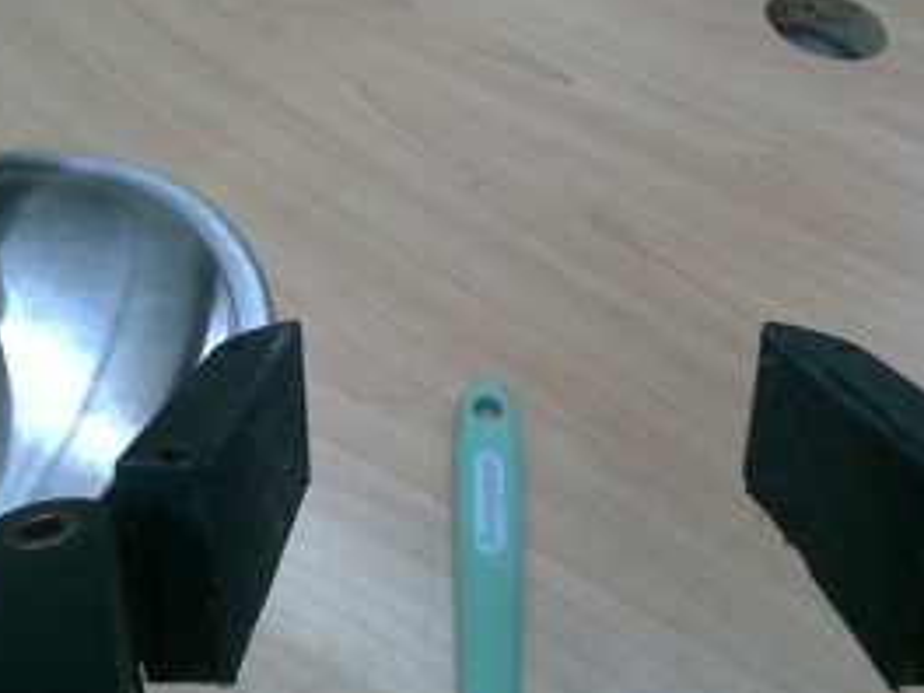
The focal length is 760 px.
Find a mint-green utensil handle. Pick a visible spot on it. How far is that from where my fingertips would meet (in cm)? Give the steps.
Where the fingertips would meet: pixel (524, 369), depth ~ 11.2 cm
Mint-green utensil handle: pixel (488, 467), depth ~ 17.7 cm
Forward = object depth - fingertip depth = 17.7 - 11.2 = 6.5 cm
Right of the fingertips ~ -0.3 cm
Down from the fingertips ~ 2.7 cm
Distance = sqrt(forward**2 + right**2 + down**2) = sqrt(6.5**2 + (-0.3)**2 + 2.7**2) = 7.0 cm
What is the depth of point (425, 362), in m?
0.20
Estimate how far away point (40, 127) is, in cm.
23.8
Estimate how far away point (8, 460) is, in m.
0.17
